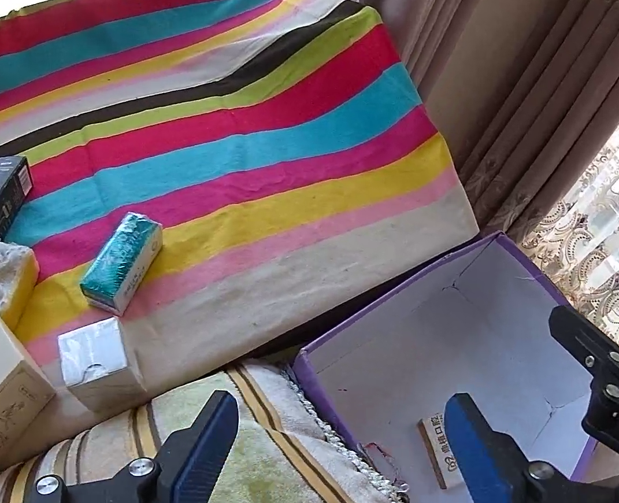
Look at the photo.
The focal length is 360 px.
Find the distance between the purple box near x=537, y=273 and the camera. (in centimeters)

Roughly 35.6 cm.

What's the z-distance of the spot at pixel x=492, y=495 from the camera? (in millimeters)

It's roughly 62 mm from the lens.

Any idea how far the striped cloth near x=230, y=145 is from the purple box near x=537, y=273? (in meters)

Roughly 0.375 m in a straight line.

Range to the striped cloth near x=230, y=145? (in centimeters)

36.8 cm, roughly.

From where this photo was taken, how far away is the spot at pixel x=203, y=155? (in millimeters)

Looks like 349 mm.

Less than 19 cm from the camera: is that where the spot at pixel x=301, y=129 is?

No

